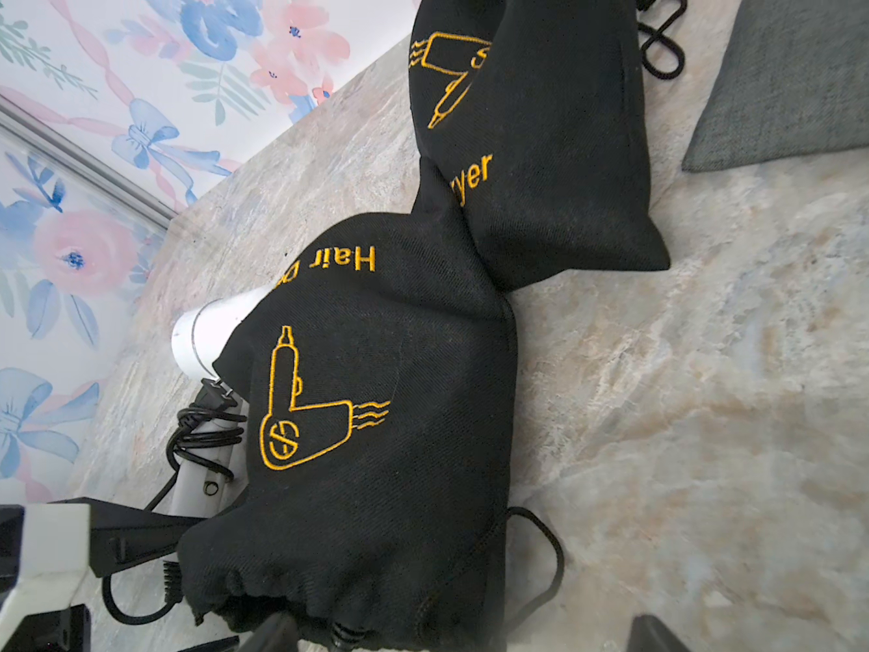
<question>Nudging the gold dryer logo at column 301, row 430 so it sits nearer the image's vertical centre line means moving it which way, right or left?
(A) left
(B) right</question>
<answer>B</answer>
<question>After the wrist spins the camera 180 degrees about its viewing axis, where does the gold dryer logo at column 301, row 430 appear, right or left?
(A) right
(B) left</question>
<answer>A</answer>
